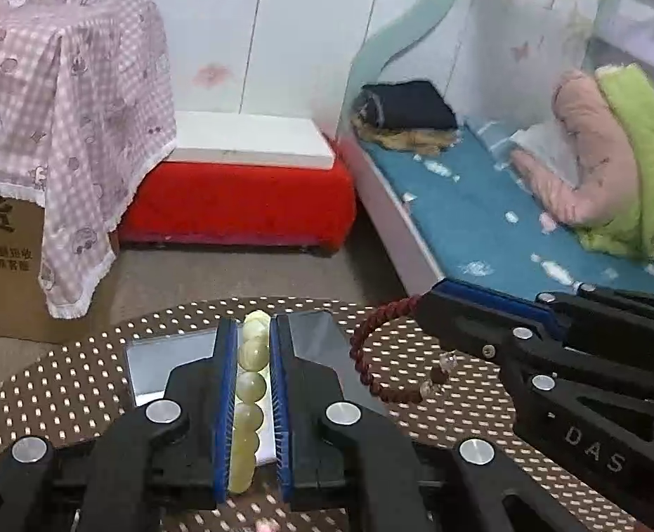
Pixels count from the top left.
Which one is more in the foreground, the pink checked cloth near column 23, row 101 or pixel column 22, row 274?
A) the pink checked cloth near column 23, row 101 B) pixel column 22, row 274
A
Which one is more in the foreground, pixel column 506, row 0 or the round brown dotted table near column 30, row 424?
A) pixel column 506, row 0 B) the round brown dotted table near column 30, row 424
B
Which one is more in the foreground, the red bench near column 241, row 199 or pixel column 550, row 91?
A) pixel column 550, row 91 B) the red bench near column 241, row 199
B
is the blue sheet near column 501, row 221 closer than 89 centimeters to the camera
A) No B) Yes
A
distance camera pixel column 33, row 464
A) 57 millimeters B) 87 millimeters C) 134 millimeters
A
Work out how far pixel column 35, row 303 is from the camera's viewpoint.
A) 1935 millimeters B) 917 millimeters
B
